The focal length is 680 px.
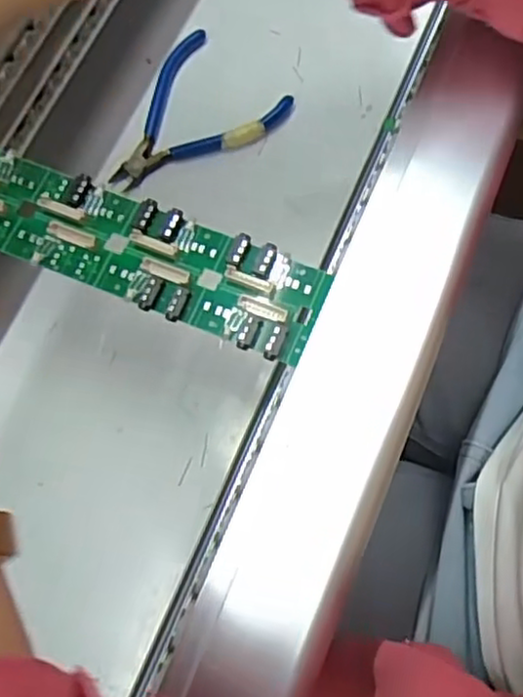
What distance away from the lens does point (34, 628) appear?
34.9 cm

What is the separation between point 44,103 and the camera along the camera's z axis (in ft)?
1.16

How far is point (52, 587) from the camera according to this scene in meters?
0.36

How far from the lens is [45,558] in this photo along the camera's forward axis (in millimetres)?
361

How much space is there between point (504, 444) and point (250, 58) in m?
0.29

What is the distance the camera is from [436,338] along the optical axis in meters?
0.28

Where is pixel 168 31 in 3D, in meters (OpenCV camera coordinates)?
(-0.059, -0.204, 0.434)

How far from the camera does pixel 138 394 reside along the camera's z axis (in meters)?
0.38

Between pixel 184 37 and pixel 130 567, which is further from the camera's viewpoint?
pixel 184 37

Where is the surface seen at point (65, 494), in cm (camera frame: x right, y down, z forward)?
(-9.8, 7.3, 37.0)

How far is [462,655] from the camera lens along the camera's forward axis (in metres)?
0.35

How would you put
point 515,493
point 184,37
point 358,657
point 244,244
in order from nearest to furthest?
point 244,244
point 515,493
point 358,657
point 184,37

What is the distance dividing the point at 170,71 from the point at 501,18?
246 millimetres

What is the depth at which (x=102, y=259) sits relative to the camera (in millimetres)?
292

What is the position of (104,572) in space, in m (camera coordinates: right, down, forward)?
(-0.077, 0.111, 0.364)

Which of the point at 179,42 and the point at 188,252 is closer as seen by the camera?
the point at 188,252

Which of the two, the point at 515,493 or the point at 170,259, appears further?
the point at 515,493

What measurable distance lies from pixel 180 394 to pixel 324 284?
0.13 meters

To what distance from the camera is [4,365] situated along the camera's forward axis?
37.9 centimetres

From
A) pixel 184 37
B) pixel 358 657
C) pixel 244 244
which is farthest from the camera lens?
pixel 184 37

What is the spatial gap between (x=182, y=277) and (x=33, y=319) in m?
0.14

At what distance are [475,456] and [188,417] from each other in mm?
165

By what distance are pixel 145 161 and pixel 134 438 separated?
6.41 inches
